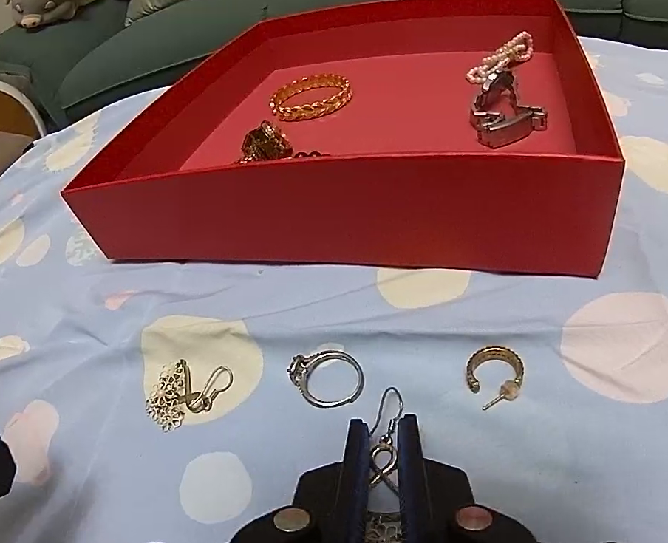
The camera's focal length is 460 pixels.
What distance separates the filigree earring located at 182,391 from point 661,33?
Around 36.5 inches.
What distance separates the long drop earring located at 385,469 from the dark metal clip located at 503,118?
Around 7.2 inches.
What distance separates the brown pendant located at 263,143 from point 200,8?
Around 39.0 inches.
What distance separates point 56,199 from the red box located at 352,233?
Around 11.4 inches.
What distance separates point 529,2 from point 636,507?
Around 12.6 inches.
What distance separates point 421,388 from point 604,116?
Around 4.3 inches.
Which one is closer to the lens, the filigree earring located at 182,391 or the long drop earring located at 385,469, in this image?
The long drop earring sits closer.
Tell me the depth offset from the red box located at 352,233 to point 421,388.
-1.2 inches.
